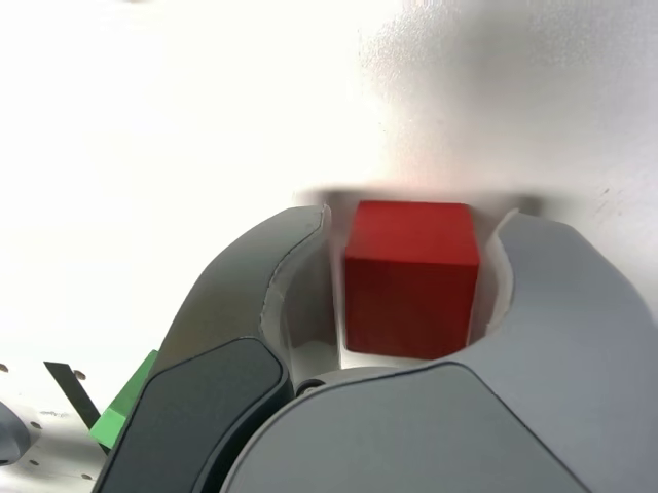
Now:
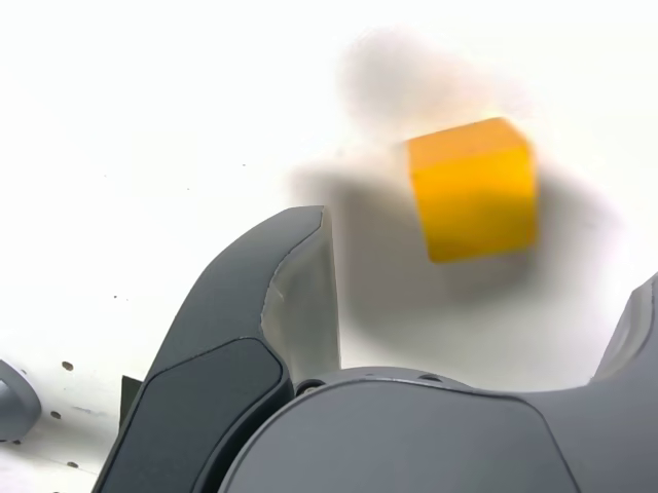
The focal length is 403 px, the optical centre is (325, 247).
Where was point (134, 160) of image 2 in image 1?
out of view
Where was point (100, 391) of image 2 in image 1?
[43, 387]
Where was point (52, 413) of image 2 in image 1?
[32, 424]
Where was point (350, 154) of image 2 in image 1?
out of view
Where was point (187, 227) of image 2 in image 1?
out of view
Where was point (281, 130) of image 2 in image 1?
out of view
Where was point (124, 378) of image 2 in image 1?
[47, 364]
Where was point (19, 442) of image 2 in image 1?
[35, 462]
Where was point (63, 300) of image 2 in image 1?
out of view
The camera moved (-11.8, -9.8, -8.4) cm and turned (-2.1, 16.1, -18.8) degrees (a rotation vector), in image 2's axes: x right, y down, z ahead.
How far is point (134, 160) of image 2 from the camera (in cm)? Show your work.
In image 1: out of view, so can't triangulate
Depth by eye ≈ 19.7 cm
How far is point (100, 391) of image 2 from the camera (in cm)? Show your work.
In image 1: (43, 387)
Lens distortion: small
With the camera's turn undone = (43, 387) rotated by (2.1, -16.1, 18.8) degrees = (-211, 262)
Shift in x = -211 − 100 = -311 px
Pixels from centre = -211 − 325 = -536 px
Depth = (focal length × move right − pixels from centre × move ahead) / shift = (403 × (-11.8) − (-536) × (-8.4)) / (-311) = (-4755.4 − 4502.4) / (-311) = -9257.8 / (-311) = 29.8 cm
